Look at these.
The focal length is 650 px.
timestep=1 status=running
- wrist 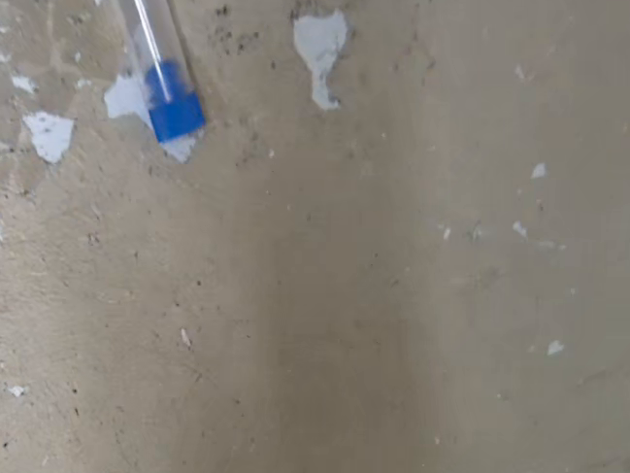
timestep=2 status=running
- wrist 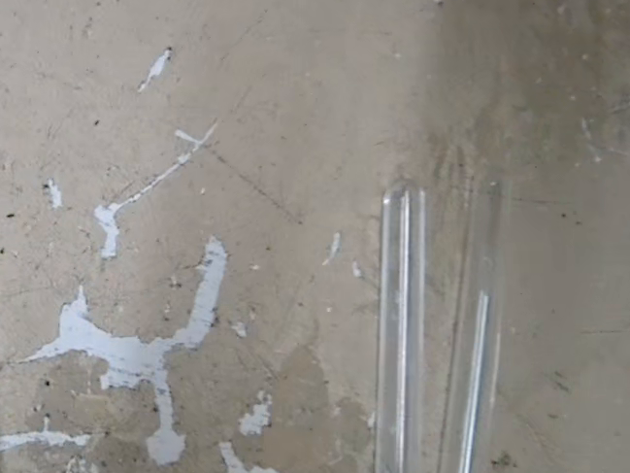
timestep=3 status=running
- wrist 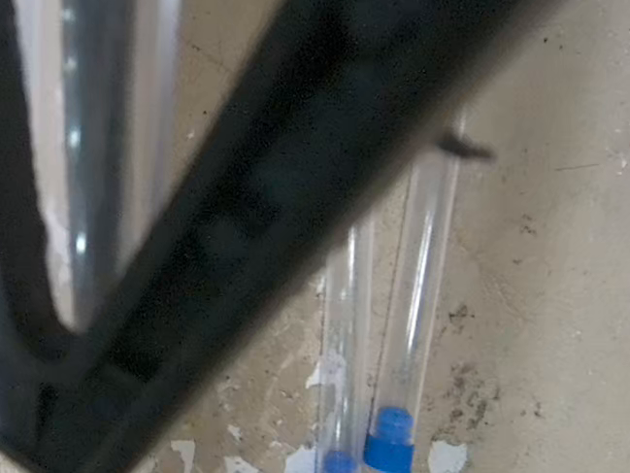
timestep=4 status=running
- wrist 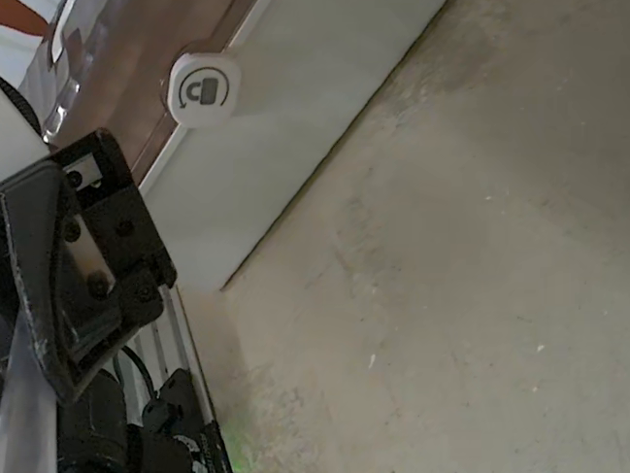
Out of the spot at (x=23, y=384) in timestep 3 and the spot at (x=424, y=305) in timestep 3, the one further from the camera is the spot at (x=424, y=305) in timestep 3.
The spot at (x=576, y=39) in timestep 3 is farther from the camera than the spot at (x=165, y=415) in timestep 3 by twenty-seven centimetres.
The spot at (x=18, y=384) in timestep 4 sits fifteen centimetres from the camera.
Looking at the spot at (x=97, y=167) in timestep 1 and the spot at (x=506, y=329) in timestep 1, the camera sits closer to the spot at (x=97, y=167) in timestep 1.
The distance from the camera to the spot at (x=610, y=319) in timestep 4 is thirty-eight centimetres.
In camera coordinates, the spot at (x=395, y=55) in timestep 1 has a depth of twenty-six centimetres.
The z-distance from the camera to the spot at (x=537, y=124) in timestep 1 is thirty centimetres.
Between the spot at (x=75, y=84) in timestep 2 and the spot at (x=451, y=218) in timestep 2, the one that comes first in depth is the spot at (x=75, y=84) in timestep 2.
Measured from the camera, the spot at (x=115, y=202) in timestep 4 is twenty-three centimetres away.
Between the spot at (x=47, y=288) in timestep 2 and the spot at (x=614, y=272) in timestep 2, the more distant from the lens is the spot at (x=614, y=272) in timestep 2.
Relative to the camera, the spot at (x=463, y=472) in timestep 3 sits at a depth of thirty centimetres.
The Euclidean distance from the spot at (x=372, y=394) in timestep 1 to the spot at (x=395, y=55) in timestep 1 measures twelve centimetres.
